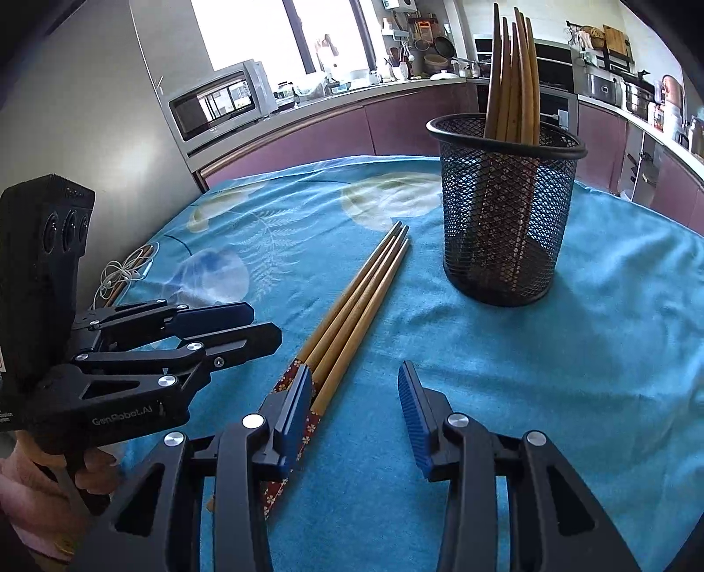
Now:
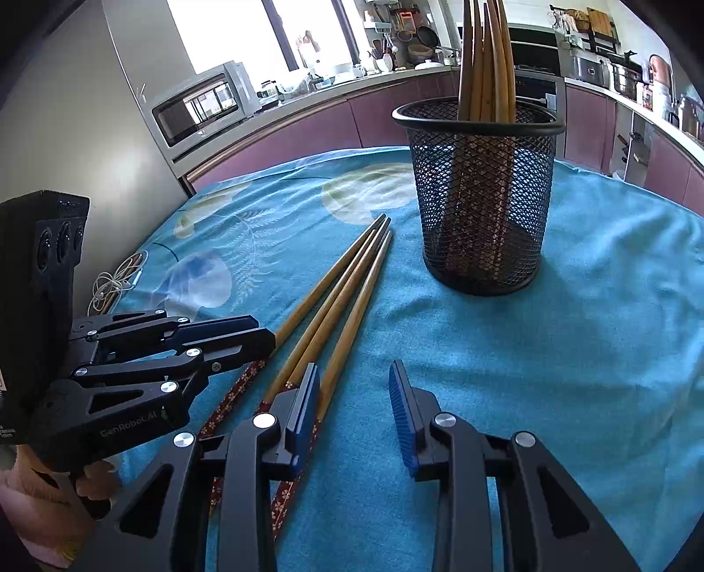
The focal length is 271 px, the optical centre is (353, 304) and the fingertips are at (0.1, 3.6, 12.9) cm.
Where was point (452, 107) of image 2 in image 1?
[479, 123]
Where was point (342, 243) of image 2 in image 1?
[362, 247]
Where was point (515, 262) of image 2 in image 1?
[531, 275]
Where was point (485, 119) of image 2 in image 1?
[511, 138]
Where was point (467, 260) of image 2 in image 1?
[488, 271]
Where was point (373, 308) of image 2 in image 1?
[394, 312]
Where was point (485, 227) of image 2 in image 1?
[507, 240]
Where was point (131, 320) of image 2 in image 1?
[135, 309]
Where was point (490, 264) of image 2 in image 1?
[510, 276]
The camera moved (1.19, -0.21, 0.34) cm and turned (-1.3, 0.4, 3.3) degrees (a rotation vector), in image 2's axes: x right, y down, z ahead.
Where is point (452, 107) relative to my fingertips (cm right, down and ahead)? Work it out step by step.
In image 1: (479, 123)
Lens distortion: too large to triangulate
Depth ≈ 12.7 cm
Right of the camera ≈ 6.2 cm
Down from the camera ≈ -12.3 cm
From the fingertips = (right, down, depth) - fingertips = (6.2, -12.3, 12.7) - (0.1, 3.6, 12.9) = (6.1, -15.9, -0.2) cm
Is that point where the fingertips would close? no
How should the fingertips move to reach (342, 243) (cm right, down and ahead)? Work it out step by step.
In image 1: (362, 247)
Lens distortion: small
Without the rotation = (362, 247) rotated by (1.3, -0.4, -3.3) degrees = (357, 240)
Parallax in x = 357 - 342 = 15 px
Pixels from centre = 357 - 353 = 4 px
Depth = (focal length * move right - pixels from centre * move ahead) / parallax = (271 * 1.19 - 4 * 0.34) / 15 = (322.49 - 1.36) / 15 = 321.13 / 15 = 21.4 cm
Right of the camera = (x - centre x) * depth / focal length = (342 - 353) * 21.4 / 271 = -0.9 cm
Down from the camera = (y - centre y) * depth / focal length = (243 - 304) * 21.4 / 271 = -4.8 cm
From the fingertips = (right, down, depth) - fingertips = (-0.9, -4.8, 21.4) - (0.1, 3.6, 12.9) = (-1.0, -8.4, 8.5) cm
Is that point where the fingertips would close? no
